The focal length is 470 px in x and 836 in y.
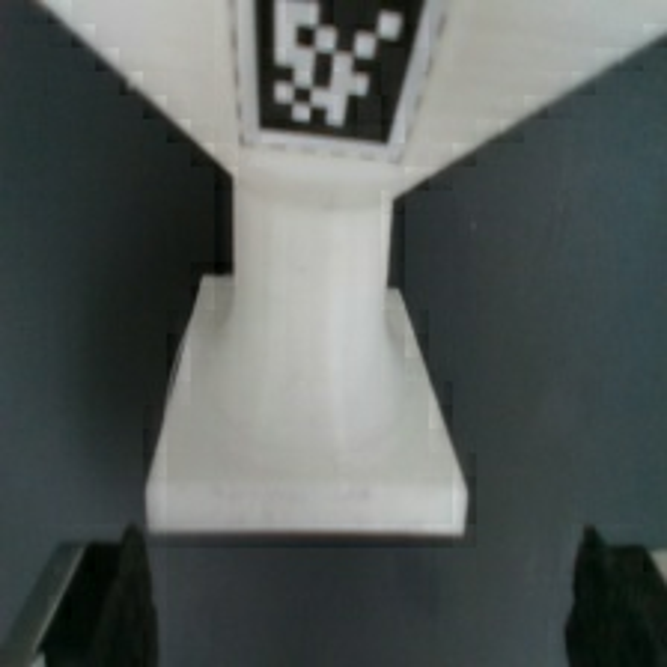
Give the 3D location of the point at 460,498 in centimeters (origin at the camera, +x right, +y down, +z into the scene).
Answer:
(2.2, 1.7, 8.3)

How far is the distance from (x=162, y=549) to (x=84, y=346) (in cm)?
3.8

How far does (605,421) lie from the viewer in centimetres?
14.7

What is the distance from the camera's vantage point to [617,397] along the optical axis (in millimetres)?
147

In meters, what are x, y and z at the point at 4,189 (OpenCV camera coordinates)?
(-0.087, -0.020, 0.122)

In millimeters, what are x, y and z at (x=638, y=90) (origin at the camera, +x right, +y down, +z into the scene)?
(89, -40, 140)

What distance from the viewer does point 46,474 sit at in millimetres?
129

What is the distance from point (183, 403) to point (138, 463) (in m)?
0.064

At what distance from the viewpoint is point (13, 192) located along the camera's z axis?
0.123 meters

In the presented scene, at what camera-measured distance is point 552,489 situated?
14.7 cm

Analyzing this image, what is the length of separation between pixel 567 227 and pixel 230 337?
0.346ft

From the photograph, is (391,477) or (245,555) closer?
(391,477)

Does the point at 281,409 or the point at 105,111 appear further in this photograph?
the point at 105,111

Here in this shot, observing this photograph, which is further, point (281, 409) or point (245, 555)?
point (245, 555)

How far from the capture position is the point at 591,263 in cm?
14.3

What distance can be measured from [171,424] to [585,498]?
12.8cm

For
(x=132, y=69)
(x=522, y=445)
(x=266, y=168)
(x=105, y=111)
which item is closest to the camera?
(x=132, y=69)

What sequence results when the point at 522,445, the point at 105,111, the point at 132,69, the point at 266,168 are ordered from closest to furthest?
the point at 132,69, the point at 266,168, the point at 105,111, the point at 522,445

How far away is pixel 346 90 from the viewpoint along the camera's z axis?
0.064 meters

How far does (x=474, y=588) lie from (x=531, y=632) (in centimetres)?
2.1

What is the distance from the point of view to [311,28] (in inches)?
2.23

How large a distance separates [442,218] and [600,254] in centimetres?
5.0

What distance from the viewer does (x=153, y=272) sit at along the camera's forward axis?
12.8cm
